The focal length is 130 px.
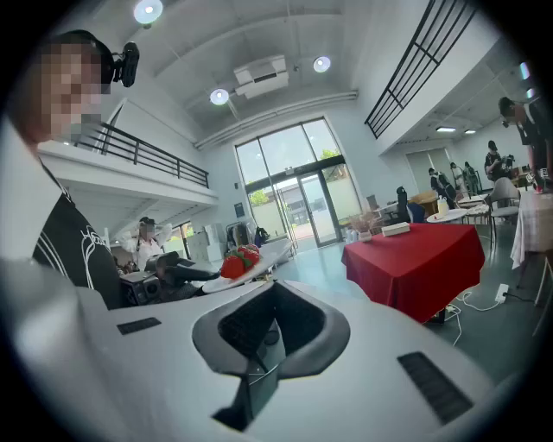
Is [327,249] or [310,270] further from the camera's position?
[327,249]

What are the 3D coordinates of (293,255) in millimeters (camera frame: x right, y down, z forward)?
(515, 1170, 4031)

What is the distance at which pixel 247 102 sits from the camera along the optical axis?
3.744 m

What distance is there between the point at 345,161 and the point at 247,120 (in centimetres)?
354.6

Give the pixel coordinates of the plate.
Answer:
[264,260]

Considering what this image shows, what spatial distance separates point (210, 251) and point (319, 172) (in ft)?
14.142

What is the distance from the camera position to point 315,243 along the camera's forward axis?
4.101 metres

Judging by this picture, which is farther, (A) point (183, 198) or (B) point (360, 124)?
(B) point (360, 124)

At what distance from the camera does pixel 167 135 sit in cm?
277.7

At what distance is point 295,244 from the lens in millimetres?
4179

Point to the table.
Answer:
(419,260)

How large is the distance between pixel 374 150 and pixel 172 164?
6.209 m

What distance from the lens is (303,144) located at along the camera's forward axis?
415.8cm

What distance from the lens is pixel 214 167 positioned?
431.4cm

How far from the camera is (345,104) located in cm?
357.3

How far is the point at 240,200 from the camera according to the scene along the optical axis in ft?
13.567

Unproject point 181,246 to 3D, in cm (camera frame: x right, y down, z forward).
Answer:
(-410.7, 117.4, 479.9)

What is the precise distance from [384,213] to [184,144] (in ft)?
20.625

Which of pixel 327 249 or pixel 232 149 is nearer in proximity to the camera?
pixel 327 249
